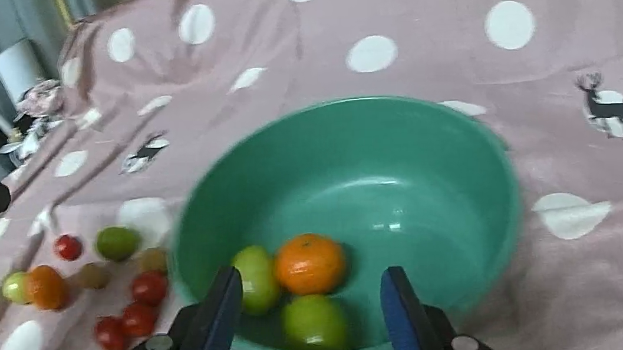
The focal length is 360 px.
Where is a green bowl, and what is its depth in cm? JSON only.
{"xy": [411, 183], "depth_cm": 27.9}
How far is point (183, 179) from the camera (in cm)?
39.6
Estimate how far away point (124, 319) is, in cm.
23.6
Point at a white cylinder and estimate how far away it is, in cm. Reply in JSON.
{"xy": [18, 66], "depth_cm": 92.8}
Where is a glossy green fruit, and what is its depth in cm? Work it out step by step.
Position in the image: (254, 263)
Edge pixels: (248, 246), (265, 313)
Size in pixels = √((265 − 248)² + (313 − 246)²) = 69 px
Physical size ≈ 4.7 cm
Depth = focal length × physical size / size in pixels = 360 × 4.7 / 69 = 24.5 cm
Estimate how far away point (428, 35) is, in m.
0.457
